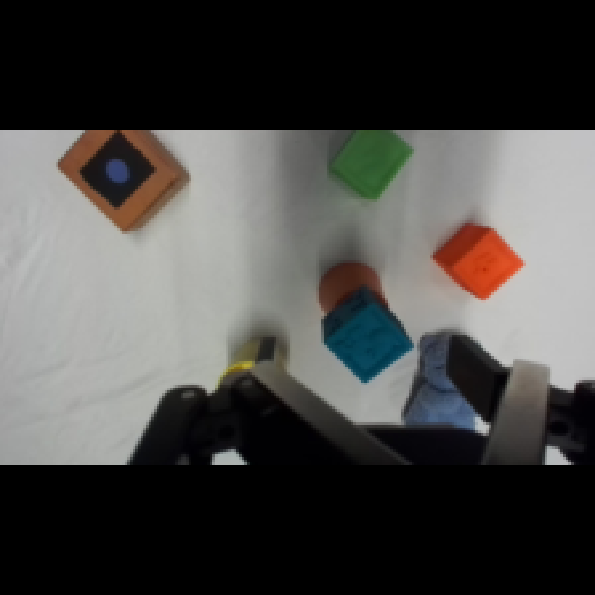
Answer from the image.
- What's the as-the-crow-flies distance from the green cube at (370, 163) to the orange cube at (476, 261)?
[A] 31.2 centimeters [B] 3.0 centimeters [C] 14.3 centimeters [D] 6.5 centimeters
- [C]
- Find the true width of the orange cube at (476, 261).
[A] 2.1 centimeters [B] 7.4 centimeters [C] 14.1 centimeters [D] 3.9 centimeters
- [B]
- How far from the camera would you say the blue cube at (367, 336) is?
[A] 26.3 centimeters [B] 12.4 centimeters [C] 117.2 centimeters [D] 55.5 centimeters
- [A]
- Measure how far the wooden block at (123, 176) and the blue cube at (367, 336) are from each other.
[A] 43.7 centimeters [B] 28.2 centimeters
- [B]
